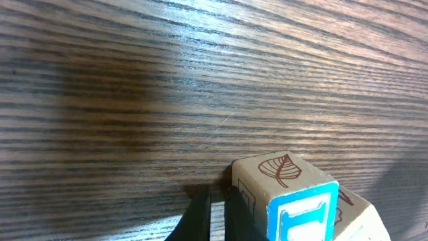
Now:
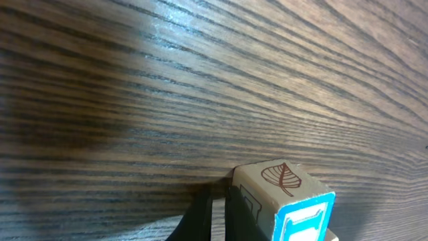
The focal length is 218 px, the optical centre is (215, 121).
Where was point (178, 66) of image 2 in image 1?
[230, 20]
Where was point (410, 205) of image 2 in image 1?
out of view
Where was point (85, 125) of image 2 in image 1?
[158, 80]
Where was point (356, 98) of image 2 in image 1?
[412, 39]
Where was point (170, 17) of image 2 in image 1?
out of view
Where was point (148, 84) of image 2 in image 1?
[205, 39]
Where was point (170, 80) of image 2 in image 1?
[224, 34]
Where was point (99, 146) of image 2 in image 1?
[170, 100]
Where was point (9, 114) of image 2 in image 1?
[102, 73]
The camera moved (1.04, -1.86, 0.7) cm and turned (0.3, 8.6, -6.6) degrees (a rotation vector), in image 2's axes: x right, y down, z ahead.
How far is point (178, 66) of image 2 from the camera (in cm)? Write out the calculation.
Match in image 1: (230, 20)
Lens distortion: small
Without the rotation = (230, 20) rotated by (-0.3, -8.6, 6.6) degrees = (209, 22)
Disparity in y = 22 - 66 = -44 px
Pixels from centre = 22 - 121 = -99 px
Depth = (focal length * move down - pixels from centre * move ahead) / disparity = (218 * (-1.86) - (-99) * 0.7) / (-44) = (-405.48 - (-69.3)) / (-44) = -336.18 / (-44) = 7.6 cm
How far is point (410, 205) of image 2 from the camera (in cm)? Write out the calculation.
Match in image 1: out of view, so can't triangulate
Estimated depth: about 20.4 cm
